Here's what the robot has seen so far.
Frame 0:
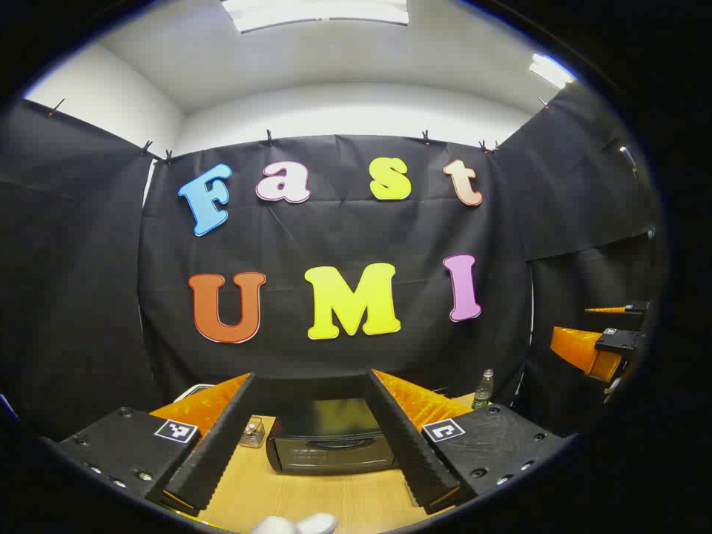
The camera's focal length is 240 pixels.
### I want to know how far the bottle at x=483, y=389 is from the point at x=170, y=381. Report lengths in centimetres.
Around 112.2 centimetres

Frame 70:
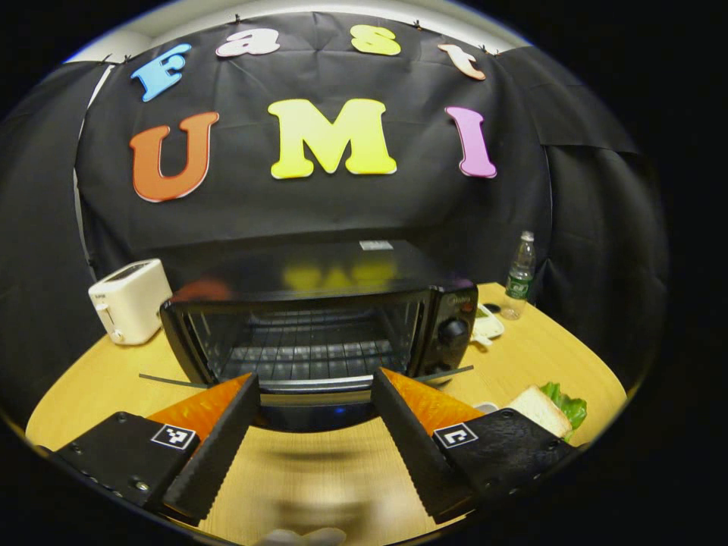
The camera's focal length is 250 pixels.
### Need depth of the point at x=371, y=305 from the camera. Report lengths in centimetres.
Around 19.9 centimetres

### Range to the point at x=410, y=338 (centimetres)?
Around 23.5 centimetres

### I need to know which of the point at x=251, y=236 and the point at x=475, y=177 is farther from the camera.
The point at x=475, y=177

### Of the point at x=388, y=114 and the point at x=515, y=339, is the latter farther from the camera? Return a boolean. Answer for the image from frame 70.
False

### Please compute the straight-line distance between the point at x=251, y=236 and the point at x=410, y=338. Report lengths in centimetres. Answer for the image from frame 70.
Around 47.2 centimetres

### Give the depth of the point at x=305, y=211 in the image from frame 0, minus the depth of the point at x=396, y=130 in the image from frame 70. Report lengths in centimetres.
27.1 centimetres

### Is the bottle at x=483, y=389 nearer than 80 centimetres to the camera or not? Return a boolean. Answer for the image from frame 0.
True

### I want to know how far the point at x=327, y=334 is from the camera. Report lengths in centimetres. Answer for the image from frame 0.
Around 74.8 centimetres

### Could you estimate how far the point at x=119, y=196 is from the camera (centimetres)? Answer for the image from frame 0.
Around 52.4 centimetres

